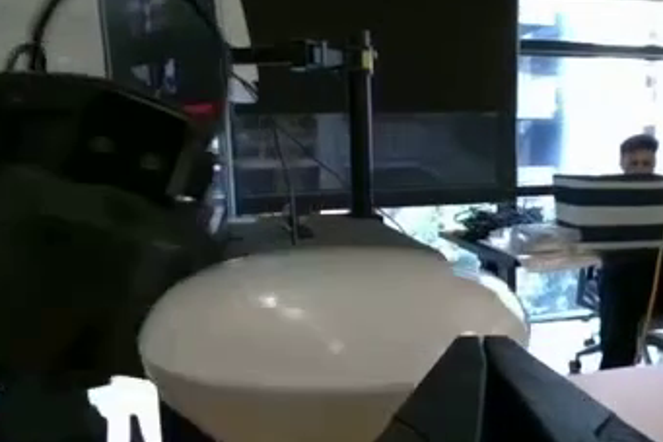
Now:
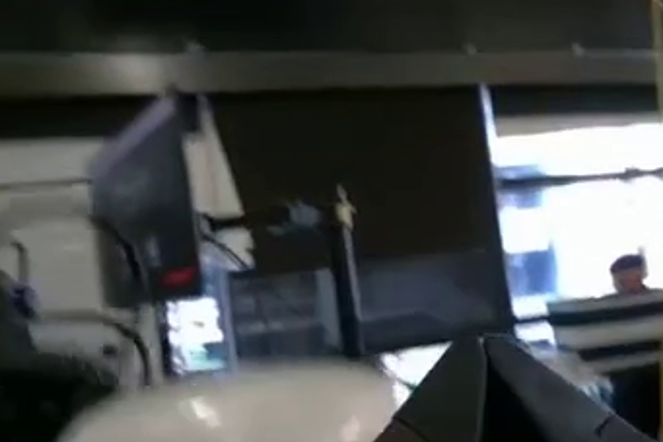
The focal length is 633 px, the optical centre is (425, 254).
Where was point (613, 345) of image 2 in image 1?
[613, 226]
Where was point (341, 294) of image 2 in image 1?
[355, 146]
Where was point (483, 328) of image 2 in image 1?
[486, 192]
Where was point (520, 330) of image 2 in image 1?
[522, 199]
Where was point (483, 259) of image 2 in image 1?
[494, 124]
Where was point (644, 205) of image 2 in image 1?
[661, 86]
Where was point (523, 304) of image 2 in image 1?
[529, 174]
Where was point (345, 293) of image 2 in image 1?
[361, 145]
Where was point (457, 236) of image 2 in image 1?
[471, 96]
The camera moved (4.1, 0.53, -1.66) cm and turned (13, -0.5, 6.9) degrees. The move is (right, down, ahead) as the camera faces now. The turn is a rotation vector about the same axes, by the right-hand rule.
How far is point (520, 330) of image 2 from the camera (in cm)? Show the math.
Same point in image 1: (522, 199)
Lens distortion: small
With the camera's turn undone = (522, 199) rotated by (-13, 0.5, -6.9) degrees = (529, 331)
Parallax in x = 529 − 520 = 9 px, too small to triangulate
Estimated depth ≈ 350.9 cm
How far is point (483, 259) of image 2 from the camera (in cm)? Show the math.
Same point in image 1: (494, 124)
Lens distortion: small
With the camera's turn undone = (494, 124) rotated by (-13, 0.5, -6.9) degrees = (491, 262)
Parallax in x = 491 − 483 = 8 px, too small to triangulate
Estimated depth ≈ 351.1 cm
